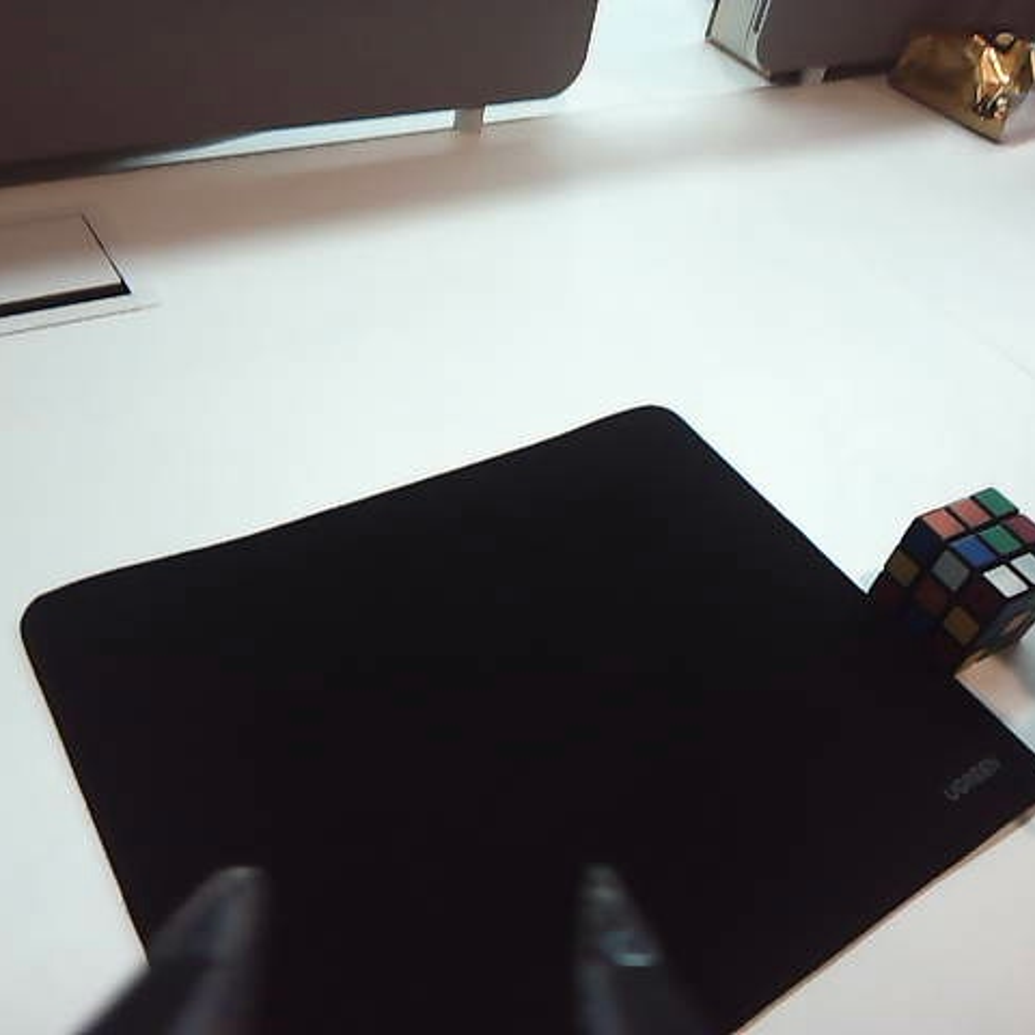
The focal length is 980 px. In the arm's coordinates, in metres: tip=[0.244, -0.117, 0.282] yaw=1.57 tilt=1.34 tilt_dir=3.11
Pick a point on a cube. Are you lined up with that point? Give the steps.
Cube: at (975, 570)
Where the gripper would land if it went straight down: below the picture
Gap right in the picture ≈ 0.240 m
Gap up in the picture ≈ 0.273 m
Picture right, in the arm's axes = (cos(yaw), sin(yaw)) = (cos(1.57), sin(1.57)) = (0.001, 1.000)
Picture up, in the arm's axes = (-sin(yaw), cos(yaw)) = (-1.000, 0.001)
Move = gap right · picture right + gap up · picture up = 0.240 · (0.001, 1.000) + 0.273 · (-1.000, 0.001) = (-0.273, 0.240) m
Target = tip + move = (0.244, -0.117) + (-0.273, 0.240) = (-0.029, 0.123) m
Length of the move = √((-0.273)² + 0.240²) = 0.363 m
Lined up (within 0.02 m)? 0.363 ≥ 0.02, so no
